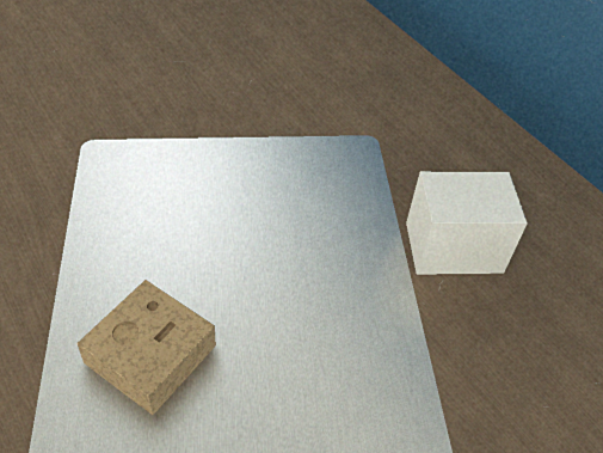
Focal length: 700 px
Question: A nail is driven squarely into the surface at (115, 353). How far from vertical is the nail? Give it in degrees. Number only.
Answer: 0

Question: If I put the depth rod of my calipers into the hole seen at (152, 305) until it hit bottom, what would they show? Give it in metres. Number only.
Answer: 0.004

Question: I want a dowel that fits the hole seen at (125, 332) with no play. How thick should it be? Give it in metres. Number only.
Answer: 0.019

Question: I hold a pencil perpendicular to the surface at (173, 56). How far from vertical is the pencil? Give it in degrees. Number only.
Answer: 0

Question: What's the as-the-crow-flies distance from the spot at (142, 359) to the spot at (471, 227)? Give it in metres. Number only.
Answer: 0.268

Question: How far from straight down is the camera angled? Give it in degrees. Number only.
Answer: 40

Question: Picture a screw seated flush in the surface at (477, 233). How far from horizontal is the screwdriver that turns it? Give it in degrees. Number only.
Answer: 0

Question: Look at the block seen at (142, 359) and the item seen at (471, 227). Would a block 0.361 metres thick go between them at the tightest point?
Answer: no

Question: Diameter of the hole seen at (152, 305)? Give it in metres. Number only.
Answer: 0.009

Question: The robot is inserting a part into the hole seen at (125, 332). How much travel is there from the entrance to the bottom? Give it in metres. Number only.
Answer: 0.003

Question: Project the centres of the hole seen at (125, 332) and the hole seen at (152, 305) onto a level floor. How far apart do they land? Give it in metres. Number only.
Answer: 0.028

